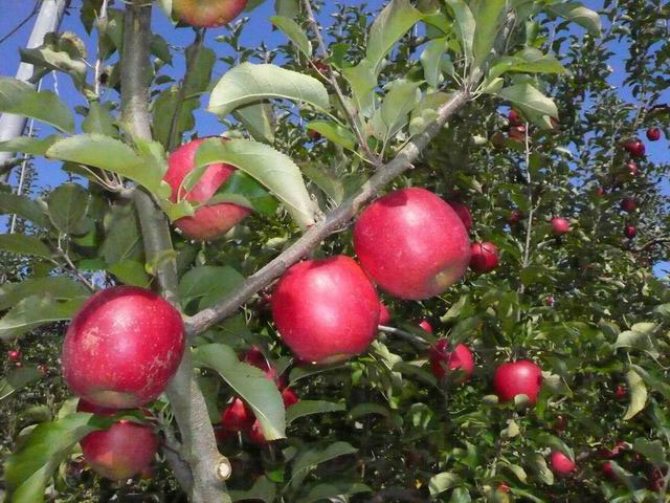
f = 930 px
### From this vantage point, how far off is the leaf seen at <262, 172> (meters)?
Somewhere near 0.600 m.

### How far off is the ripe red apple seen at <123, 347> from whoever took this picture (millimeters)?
Around 618 mm.

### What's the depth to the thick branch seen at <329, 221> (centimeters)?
Maybe 63.2 cm.

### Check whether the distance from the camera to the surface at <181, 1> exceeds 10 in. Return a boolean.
True

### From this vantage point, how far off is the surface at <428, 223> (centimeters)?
About 70.2 cm from the camera.

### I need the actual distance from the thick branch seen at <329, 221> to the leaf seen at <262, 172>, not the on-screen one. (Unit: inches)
About 2.4 in apart.

